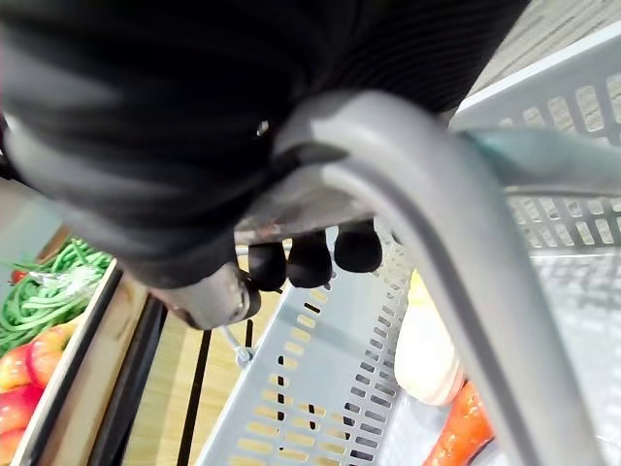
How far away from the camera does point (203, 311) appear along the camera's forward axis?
92 millimetres

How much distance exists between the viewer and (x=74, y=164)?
5.3cm

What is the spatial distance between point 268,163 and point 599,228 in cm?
28.6

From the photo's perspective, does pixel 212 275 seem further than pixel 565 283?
No

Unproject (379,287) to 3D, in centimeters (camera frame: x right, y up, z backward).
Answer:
(8.2, -4.6, -31.4)

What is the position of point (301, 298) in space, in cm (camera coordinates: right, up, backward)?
(-0.2, -4.8, -26.3)

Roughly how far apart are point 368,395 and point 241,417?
13.2 cm

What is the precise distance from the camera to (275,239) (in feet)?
0.331

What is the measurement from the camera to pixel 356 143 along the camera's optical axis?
50 millimetres

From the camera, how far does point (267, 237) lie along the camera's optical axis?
3.74 inches

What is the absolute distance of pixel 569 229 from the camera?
233 millimetres

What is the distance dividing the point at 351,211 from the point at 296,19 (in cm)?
3.6

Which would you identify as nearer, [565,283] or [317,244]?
[317,244]

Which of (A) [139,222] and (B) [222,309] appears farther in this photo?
(B) [222,309]

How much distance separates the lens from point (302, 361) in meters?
0.261

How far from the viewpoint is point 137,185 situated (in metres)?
0.055

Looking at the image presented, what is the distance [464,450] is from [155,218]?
274mm
